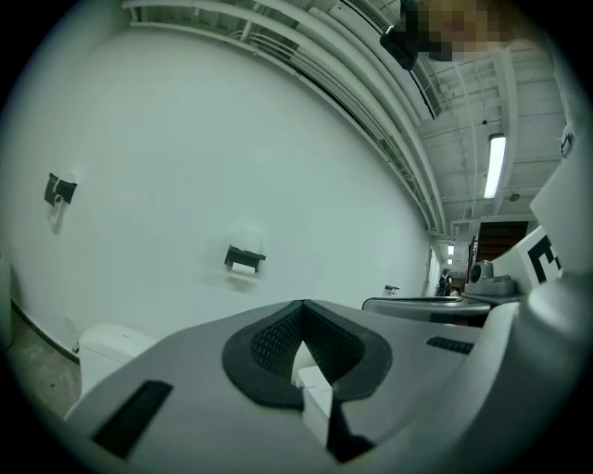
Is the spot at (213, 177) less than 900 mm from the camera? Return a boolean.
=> True
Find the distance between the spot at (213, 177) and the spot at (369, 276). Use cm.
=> 149.1
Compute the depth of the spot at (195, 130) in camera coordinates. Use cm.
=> 51.4
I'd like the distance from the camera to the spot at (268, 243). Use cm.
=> 73.7
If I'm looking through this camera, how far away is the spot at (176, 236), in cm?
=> 50.5
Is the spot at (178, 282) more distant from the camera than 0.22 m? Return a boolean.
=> True
